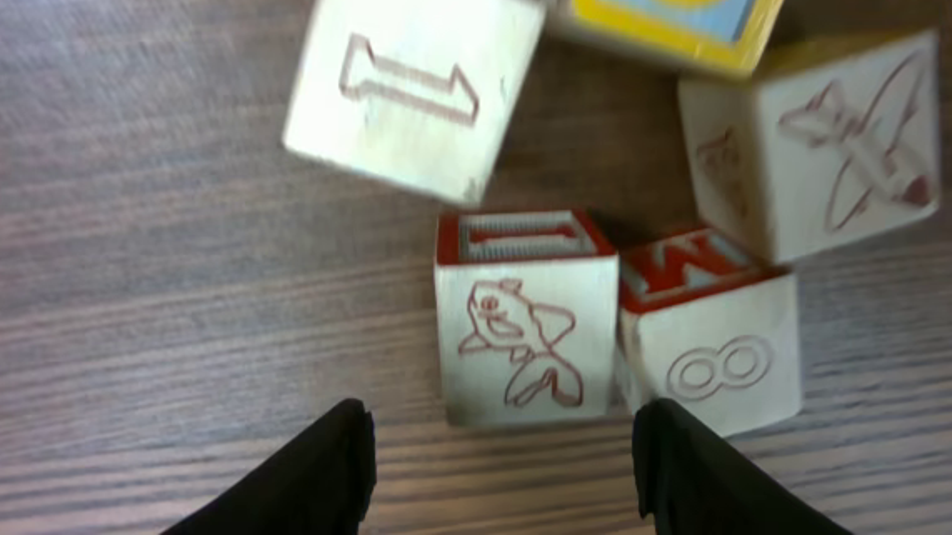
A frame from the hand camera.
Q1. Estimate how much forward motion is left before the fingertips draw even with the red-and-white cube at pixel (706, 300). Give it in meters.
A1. 0.005 m along the approach axis.

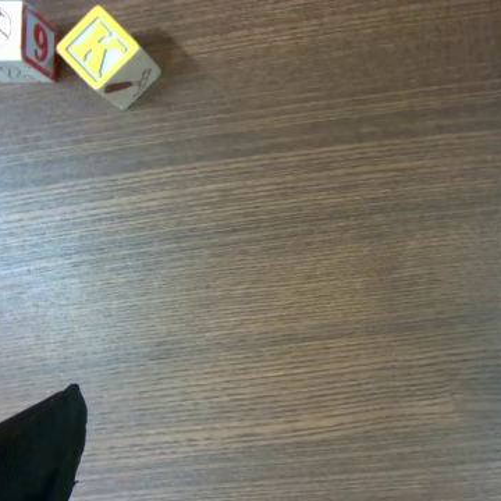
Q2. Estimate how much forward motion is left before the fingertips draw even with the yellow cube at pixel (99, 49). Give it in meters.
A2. 0.159 m along the approach axis.

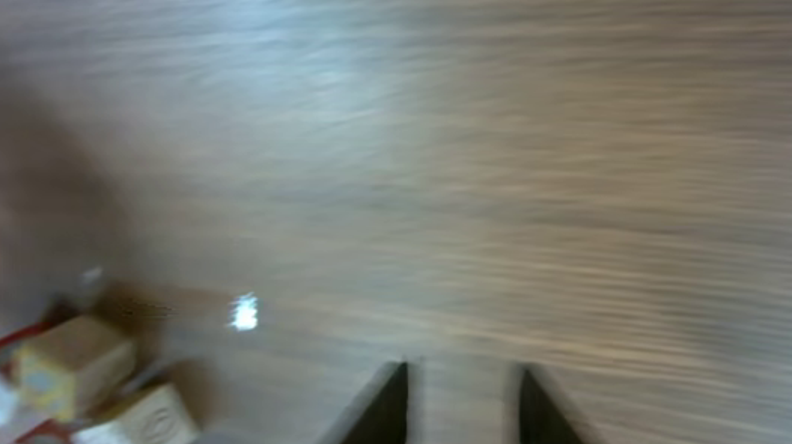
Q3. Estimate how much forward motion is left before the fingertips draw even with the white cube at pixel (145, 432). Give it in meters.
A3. 0.077 m along the approach axis.

